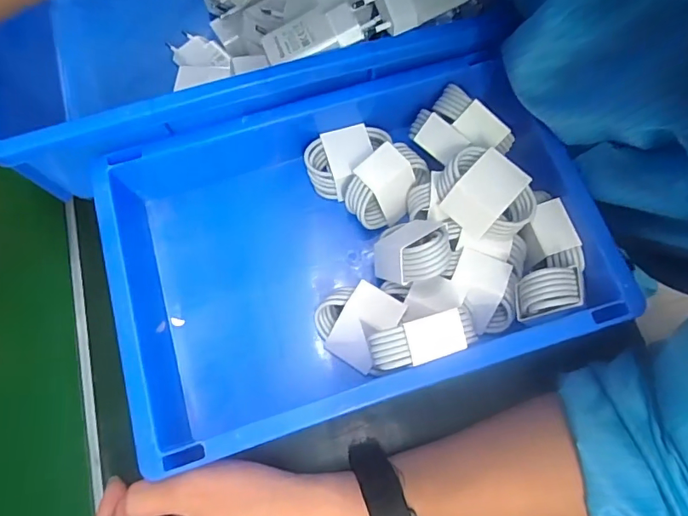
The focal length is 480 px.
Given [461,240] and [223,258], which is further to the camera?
[223,258]

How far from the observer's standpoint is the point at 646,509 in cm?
25.3

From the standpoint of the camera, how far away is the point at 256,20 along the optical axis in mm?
363

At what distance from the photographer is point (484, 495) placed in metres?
0.272

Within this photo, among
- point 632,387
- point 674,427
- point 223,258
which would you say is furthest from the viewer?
point 223,258

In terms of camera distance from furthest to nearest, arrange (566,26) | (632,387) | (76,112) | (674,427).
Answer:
(76,112) > (632,387) > (674,427) > (566,26)

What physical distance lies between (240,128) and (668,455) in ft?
1.056

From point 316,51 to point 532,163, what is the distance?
0.172m

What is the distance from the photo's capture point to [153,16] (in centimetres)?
43.9

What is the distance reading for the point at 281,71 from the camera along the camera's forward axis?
30.8cm

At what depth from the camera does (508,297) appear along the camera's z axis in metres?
0.317

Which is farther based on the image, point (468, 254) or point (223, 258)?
point (223, 258)

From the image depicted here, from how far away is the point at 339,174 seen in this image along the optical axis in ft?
1.163

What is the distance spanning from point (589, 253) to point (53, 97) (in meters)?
0.427

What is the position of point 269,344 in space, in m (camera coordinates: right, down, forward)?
(-0.054, 0.062, 0.346)

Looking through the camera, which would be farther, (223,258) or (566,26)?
(223,258)

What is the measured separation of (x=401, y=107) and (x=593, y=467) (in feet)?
0.866

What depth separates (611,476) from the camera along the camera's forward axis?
0.844 ft

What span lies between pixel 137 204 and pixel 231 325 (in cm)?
10.9

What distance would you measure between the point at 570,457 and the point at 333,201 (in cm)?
23.0

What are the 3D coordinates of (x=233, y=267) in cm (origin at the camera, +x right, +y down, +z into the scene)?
(-8.3, 0.7, 36.1)

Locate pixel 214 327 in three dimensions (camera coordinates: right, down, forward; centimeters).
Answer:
(-9.3, 5.0, 34.6)

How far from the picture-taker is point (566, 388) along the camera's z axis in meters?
0.299
